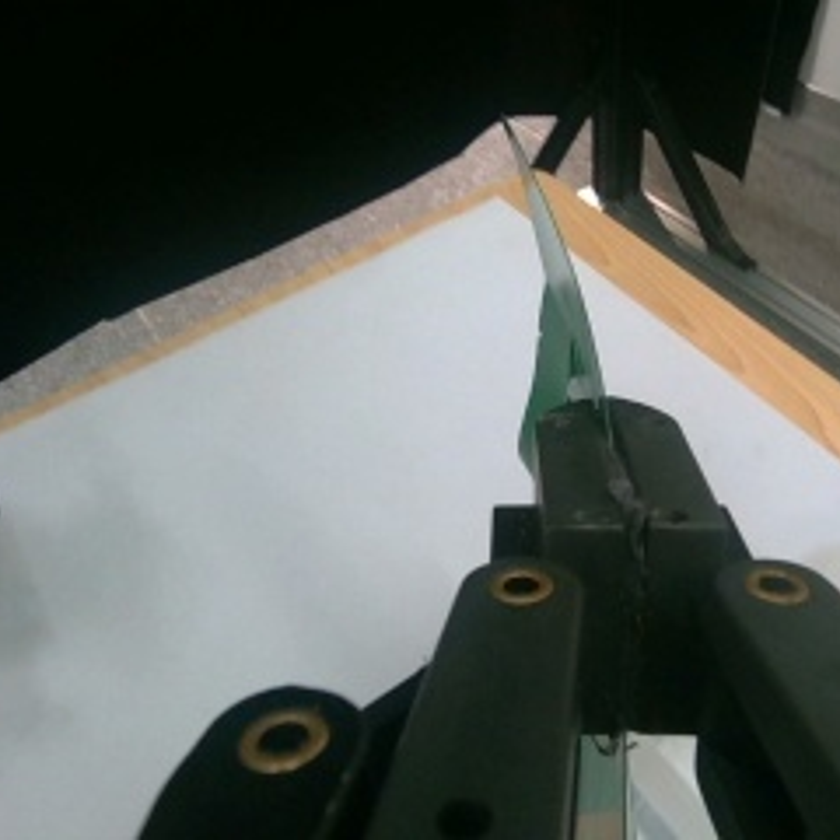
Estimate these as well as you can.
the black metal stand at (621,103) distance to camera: 147.4 cm
